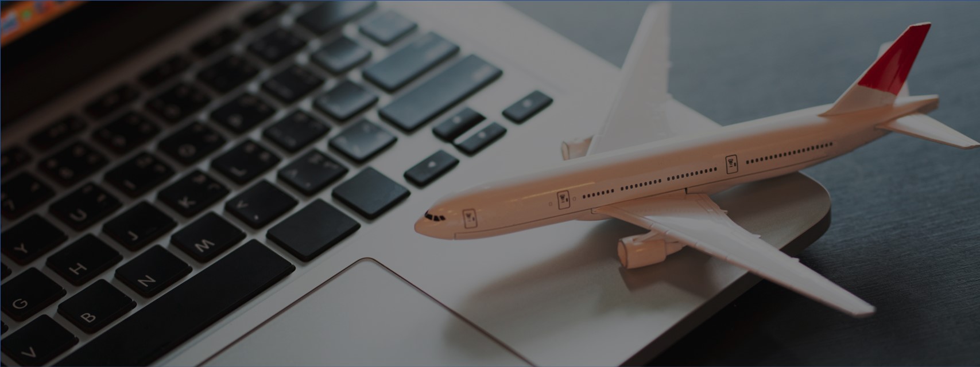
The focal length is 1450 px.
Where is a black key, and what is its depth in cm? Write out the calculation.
Pixel: (440, 93)
Endpoints: (387, 120), (493, 66)
Span in pixels = sqrt((493 - 387)**2 + (120 - 66)**2) = 119 px
Real span ~ 3.8 cm
Depth = focal length * real span / span in pixels = 1450 * 3.8 / 119 = 46.3 cm
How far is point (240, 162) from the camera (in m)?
0.444
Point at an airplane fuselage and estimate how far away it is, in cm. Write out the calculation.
Pixel: (662, 170)
Endpoints: (415, 225), (933, 108)
Span in pixels = sqrt((933 - 415)**2 + (225 - 108)**2) = 531 px
Real span ~ 14.3 cm
Depth = focal length * real span / span in pixels = 1450 * 14.3 / 531 = 39.0 cm
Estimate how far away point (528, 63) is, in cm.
47.1
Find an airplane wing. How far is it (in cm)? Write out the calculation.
Pixel: (731, 245)
Endpoints: (594, 210), (872, 309)
Span in pixels = sqrt((872 - 594)**2 + (309 - 210)**2) = 295 px
Real span ~ 7.7 cm
Depth = focal length * real span / span in pixels = 1450 * 7.7 / 295 = 37.8 cm
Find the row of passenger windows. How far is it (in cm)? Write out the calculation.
Pixel: (791, 153)
Endpoints: (746, 163), (833, 143)
Span in pixels = sqrt((833 - 746)**2 + (163 - 143)**2) = 89 px
Real span ~ 2.4 cm
Depth = focal length * real span / span in pixels = 1450 * 2.4 / 89 = 39.1 cm
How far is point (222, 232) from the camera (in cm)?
41.7
